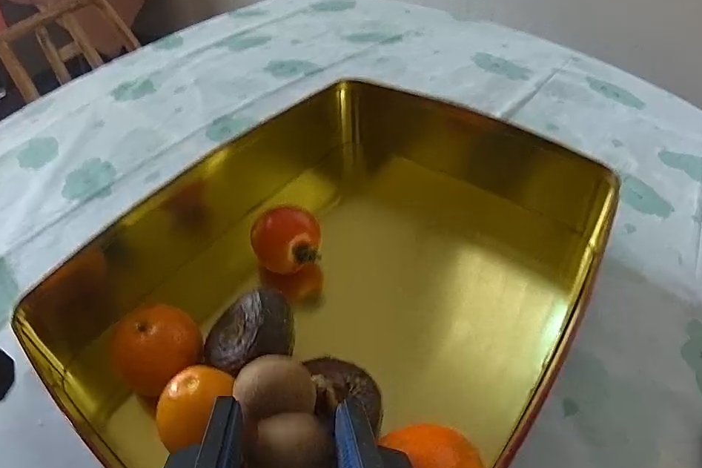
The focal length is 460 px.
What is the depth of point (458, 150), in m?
0.242
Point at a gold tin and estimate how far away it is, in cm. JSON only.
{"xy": [466, 233], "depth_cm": 22.6}
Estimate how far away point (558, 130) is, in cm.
28.8
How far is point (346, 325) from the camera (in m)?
0.198
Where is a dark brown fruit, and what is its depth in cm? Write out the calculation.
Pixel: (256, 326)
Opposite edges: (204, 347), (291, 314)
Apparent size = √((291 - 204)² + (347 - 314)²) = 93 px
Real size ≈ 3.6 cm
Distance = focal length × real size / apparent size = 460 × 3.6 / 93 = 17.8 cm
